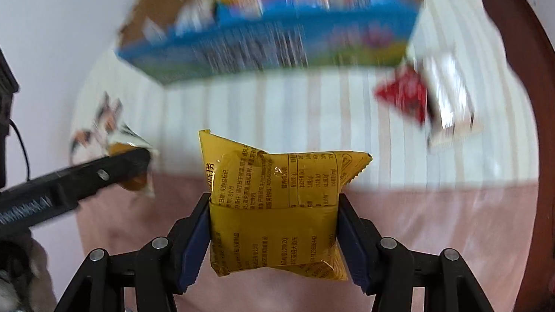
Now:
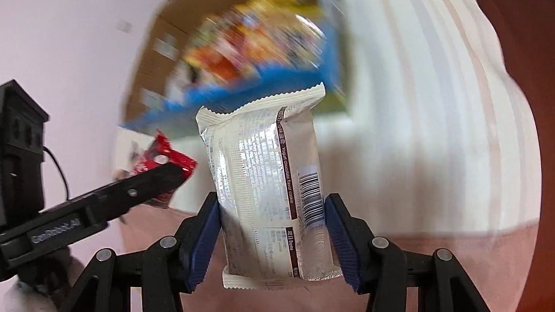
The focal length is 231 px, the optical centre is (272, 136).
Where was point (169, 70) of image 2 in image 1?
[178, 5]
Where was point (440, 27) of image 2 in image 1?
[458, 13]
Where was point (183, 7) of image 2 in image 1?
out of view
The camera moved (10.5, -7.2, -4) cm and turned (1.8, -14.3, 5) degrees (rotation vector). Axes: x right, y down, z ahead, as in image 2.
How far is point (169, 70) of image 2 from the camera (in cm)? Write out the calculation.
In image 1: (178, 5)
Lens distortion: too large to triangulate
Depth by eye ~ 39.7 cm
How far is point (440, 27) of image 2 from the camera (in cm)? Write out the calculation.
In image 1: (458, 13)
Lens distortion: too large to triangulate
Depth by eye ~ 18.7 cm
